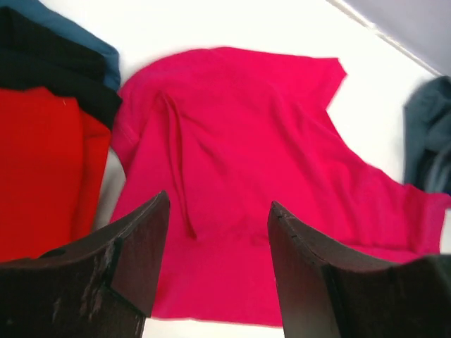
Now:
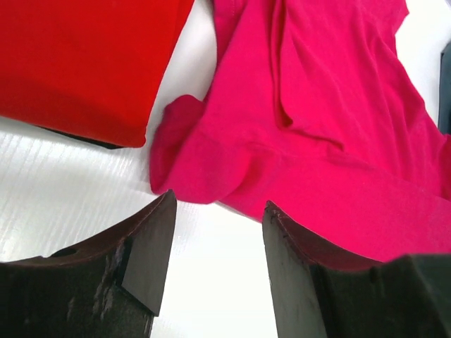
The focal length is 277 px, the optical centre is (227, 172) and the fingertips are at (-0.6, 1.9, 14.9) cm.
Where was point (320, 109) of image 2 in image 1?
[243, 204]
